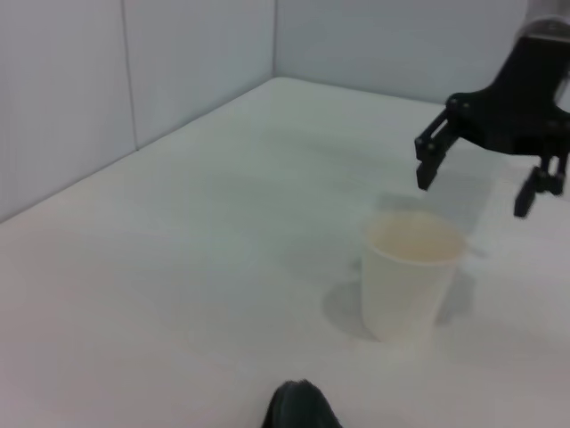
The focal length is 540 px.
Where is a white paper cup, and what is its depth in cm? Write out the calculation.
Location: (414, 250)
Endpoints: (408, 343), (416, 212)
Size in the image = √((416 - 408)² + (343 - 212)²) = 131 px
Real size ≈ 9.9 cm
Depth = focal length · real size / size in the image = 540 · 9.9 / 131 = 40.8 cm
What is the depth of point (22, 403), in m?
0.342
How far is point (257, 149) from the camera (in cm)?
70.8
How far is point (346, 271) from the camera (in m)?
0.481
